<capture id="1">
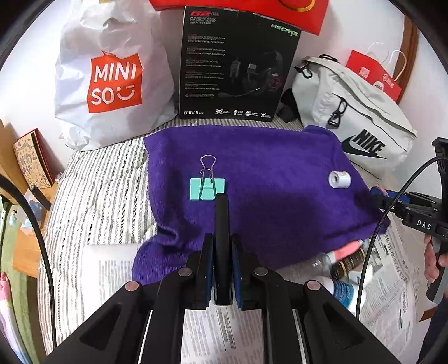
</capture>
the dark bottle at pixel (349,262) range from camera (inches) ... 7
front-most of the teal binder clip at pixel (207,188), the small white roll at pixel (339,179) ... teal binder clip
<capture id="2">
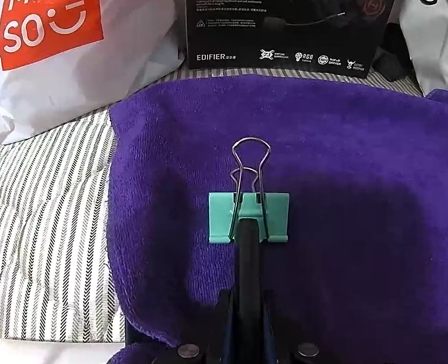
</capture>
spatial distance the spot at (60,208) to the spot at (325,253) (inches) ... 7
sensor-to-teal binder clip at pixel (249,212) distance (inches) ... 5
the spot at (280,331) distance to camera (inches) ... 3
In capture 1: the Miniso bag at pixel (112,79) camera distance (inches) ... 6
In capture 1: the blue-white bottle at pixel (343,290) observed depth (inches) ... 5
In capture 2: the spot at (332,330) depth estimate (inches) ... 4
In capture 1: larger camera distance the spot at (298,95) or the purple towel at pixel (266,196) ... spot at (298,95)
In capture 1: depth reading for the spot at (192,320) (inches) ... 5
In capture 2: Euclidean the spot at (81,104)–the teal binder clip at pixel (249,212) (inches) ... 7
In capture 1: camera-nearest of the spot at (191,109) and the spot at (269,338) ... spot at (269,338)
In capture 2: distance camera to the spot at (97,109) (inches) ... 9
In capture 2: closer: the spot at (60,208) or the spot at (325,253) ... spot at (325,253)
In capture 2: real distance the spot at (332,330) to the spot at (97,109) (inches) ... 10
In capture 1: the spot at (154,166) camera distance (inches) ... 8
